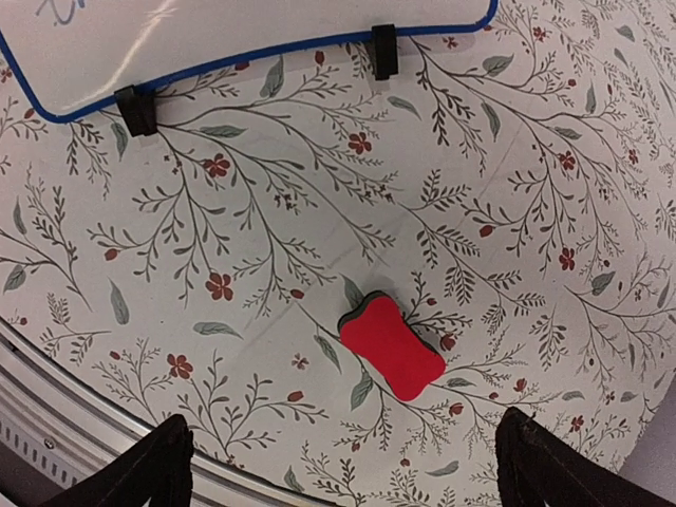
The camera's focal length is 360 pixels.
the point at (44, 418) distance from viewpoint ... 20.2 centimeters
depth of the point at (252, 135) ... 20.6 centimeters
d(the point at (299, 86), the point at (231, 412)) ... 21.7 centimeters
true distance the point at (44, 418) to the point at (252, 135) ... 27.9 centimeters
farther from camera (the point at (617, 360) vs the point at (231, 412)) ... The point at (617, 360)
